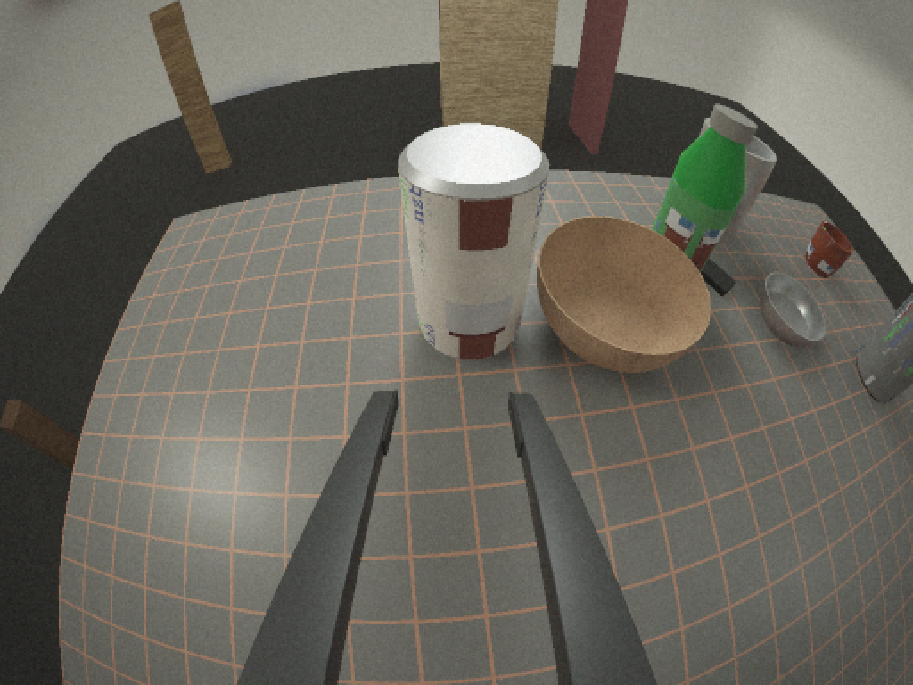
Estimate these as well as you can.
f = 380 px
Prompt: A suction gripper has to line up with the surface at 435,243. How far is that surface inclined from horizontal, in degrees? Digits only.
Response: 90

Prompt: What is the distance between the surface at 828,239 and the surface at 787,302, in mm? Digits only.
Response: 118

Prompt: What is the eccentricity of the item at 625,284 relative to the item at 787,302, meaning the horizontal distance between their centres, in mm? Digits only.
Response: 186

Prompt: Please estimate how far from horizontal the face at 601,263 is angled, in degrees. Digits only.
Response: 53

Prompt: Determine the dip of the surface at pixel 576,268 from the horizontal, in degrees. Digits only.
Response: 50

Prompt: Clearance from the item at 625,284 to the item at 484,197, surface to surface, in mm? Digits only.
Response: 5

